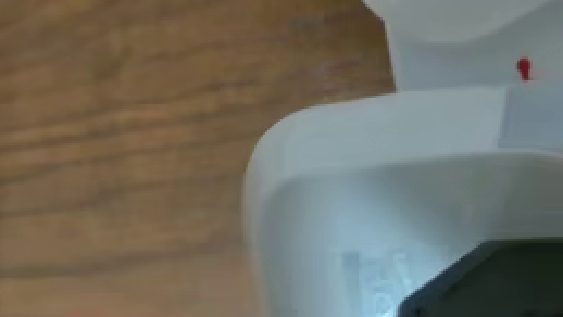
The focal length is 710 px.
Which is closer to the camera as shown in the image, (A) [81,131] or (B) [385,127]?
(B) [385,127]

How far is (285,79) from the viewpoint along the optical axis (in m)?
0.149

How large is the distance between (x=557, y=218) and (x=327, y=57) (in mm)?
81

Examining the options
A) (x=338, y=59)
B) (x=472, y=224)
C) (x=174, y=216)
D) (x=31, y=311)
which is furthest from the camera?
(x=31, y=311)

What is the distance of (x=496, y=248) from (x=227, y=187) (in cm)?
9.9

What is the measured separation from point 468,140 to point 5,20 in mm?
148

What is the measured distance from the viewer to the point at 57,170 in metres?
0.190

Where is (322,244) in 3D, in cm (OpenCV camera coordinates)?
(0.5, 1.0, 8.5)

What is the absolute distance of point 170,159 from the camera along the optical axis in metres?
0.169

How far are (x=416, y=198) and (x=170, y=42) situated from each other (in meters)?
0.099

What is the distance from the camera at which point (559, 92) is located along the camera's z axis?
76 millimetres

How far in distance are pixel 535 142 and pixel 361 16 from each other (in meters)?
0.072

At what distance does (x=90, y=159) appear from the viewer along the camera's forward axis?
18.3 centimetres

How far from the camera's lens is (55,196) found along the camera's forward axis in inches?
7.56

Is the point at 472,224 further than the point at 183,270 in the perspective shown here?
No

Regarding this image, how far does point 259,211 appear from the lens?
91 mm

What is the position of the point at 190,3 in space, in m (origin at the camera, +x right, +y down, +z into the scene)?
(-0.019, -0.033, 0.158)

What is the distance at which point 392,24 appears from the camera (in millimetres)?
108

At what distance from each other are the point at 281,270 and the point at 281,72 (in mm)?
67

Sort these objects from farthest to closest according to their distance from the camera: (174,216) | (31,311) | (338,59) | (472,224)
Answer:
(31,311)
(174,216)
(338,59)
(472,224)

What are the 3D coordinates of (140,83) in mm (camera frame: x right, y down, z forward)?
(-32, -17, 170)

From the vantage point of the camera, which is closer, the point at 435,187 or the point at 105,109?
the point at 435,187

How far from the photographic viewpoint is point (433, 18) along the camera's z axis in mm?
104
